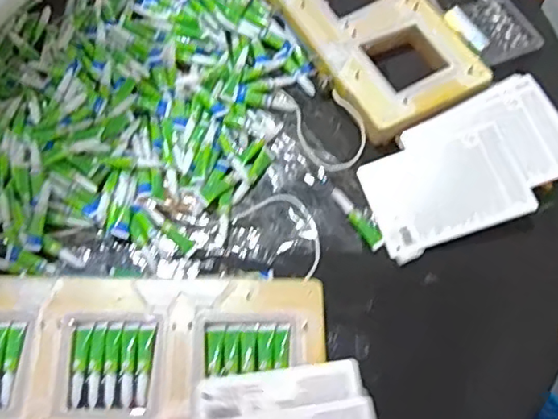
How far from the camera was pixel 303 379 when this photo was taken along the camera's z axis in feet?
1.360

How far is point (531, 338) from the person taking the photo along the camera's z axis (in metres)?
0.619

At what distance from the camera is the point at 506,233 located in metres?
0.664

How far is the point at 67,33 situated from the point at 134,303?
392 mm

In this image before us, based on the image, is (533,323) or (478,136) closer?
(533,323)

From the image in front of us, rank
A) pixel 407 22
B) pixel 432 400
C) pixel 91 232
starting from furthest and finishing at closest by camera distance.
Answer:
pixel 407 22
pixel 91 232
pixel 432 400

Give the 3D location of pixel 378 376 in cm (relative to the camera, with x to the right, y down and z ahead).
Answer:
(10.3, 17.4, 60.3)

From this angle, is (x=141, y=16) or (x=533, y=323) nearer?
(x=533, y=323)

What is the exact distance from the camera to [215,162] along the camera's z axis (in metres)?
0.685

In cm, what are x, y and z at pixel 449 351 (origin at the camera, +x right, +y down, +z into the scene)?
(17.8, 15.0, 61.6)

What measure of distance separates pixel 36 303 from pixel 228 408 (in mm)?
286

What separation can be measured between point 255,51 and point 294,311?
1.180 feet

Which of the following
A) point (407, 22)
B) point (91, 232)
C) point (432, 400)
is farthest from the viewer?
point (407, 22)

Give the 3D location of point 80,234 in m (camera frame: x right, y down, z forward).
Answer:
(-0.232, 0.030, 0.655)

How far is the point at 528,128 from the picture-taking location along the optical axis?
68.5 centimetres

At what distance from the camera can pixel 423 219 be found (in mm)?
668

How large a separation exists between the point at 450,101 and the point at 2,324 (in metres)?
0.566

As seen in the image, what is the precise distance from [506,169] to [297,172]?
239mm

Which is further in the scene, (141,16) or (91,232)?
(141,16)

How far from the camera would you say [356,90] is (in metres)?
0.712

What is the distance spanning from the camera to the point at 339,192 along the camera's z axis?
0.684 m

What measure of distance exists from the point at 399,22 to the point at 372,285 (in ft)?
1.139

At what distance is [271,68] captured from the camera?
2.482 ft
